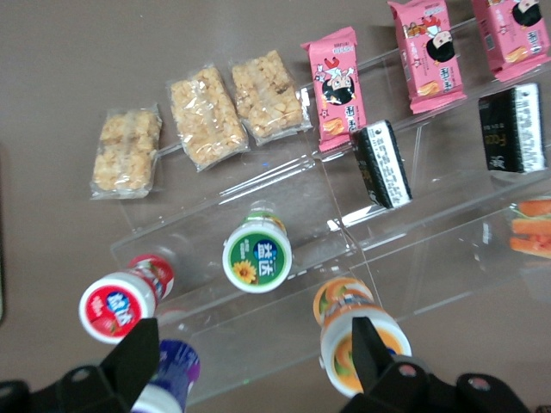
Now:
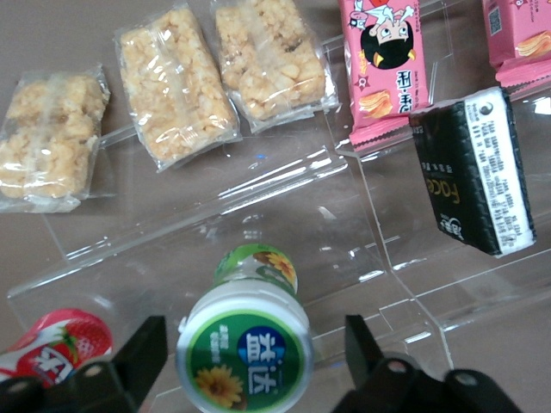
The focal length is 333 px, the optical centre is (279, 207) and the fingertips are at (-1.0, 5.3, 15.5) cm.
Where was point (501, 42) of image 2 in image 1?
[411, 86]
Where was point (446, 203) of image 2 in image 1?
[368, 183]
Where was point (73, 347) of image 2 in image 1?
[156, 271]
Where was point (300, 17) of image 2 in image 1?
[286, 72]
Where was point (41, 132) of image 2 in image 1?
[123, 148]
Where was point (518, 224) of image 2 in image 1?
[400, 191]
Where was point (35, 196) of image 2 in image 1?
[121, 188]
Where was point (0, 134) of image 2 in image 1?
[97, 150]
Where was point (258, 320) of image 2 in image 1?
[263, 236]
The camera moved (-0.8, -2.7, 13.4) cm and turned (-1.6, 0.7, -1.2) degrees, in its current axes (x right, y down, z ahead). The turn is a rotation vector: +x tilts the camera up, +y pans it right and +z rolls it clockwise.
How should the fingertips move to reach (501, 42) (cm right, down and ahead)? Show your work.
Same point in image 1: (411, 86)
Lens distortion: small
Without the rotation = (411, 86) rotated by (1.6, -0.7, 1.2) degrees = (410, 79)
Parallax in x = 410 − 501 = -91 px
Pixels from centre = 410 − 279 = 131 px
Depth = (focal length × move right − pixels from centre × move ahead) / parallax = (333 × (-0.8) − 131 × 13.4) / (-91) = (-266.4 − 1755.4) / (-91) = -2021.8 / (-91) = 22.2 cm
Right of the camera ≈ 15.0 cm
Down from the camera ≈ -11.1 cm
From the fingertips = (right, down, depth) − fingertips = (15.0, -11.1, 22.2) − (-1.0, 5.3, 15.5) = (16.0, -16.4, 6.7) cm
Would the fingertips close on that exact spot? no
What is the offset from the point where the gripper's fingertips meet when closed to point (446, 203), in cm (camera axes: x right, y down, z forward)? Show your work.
Same point in image 1: (368, 183)
Lens distortion: small
Without the rotation = (368, 183) rotated by (1.6, -0.7, 1.2) degrees = (364, 176)
Parallax in x = 364 − 446 = -82 px
Pixels from centre = 364 − 279 = 85 px
Depth = (focal length × move right − pixels from centre × move ahead) / parallax = (333 × (-0.8) − 85 × 13.4) / (-82) = (-266.4 − 1139) / (-82) = -1405.4 / (-82) = 17.1 cm
Right of the camera = (x − centre x) × depth / focal length = (446 − 279) × 17.1 / 333 = 8.6 cm
Down from the camera = (y − centre y) × depth / focal length = (203 − 207) × 17.1 / 333 = -0.2 cm
From the fingertips = (right, down, depth) − fingertips = (8.6, -0.2, 17.1) − (-1.0, 5.3, 15.5) = (9.6, -5.5, 1.6) cm
Would the fingertips close on that exact spot? no
